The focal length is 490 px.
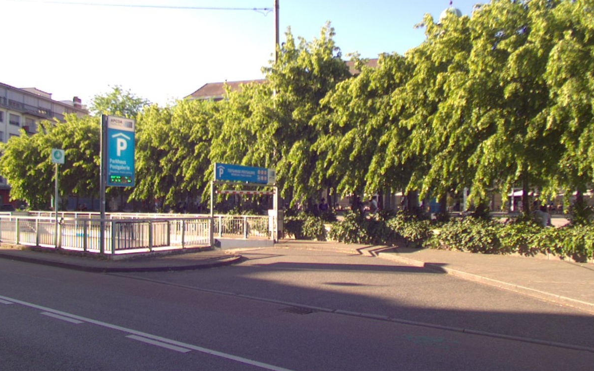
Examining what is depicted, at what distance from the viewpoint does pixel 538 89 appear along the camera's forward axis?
538 inches

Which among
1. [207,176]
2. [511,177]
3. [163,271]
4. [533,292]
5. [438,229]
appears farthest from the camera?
[207,176]

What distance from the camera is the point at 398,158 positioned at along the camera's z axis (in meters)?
16.3

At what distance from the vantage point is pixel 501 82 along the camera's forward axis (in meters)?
13.9

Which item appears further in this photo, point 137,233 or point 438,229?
point 438,229

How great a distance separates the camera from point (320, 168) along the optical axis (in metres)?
18.5

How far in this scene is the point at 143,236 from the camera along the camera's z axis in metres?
13.7

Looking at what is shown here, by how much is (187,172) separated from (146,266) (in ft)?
49.9

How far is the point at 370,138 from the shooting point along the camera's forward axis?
57.4 ft

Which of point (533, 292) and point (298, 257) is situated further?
point (298, 257)

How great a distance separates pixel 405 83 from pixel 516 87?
3986mm

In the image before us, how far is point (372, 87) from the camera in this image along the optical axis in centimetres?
1696

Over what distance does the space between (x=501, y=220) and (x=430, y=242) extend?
2.12m

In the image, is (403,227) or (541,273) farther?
(403,227)

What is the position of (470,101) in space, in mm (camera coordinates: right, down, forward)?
(4589, -2189, 14104)

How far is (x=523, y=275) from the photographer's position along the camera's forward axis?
10.9m

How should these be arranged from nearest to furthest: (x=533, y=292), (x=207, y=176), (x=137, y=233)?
(x=533, y=292), (x=137, y=233), (x=207, y=176)

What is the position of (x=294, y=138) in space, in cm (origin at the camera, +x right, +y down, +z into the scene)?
(-15, -181, 1985)

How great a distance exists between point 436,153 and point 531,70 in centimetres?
358

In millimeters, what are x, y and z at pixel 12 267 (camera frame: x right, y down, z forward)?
(-7664, 2141, 12409)

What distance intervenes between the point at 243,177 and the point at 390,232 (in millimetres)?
5395

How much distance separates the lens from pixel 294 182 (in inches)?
797

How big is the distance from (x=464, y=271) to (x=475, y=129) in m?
4.55
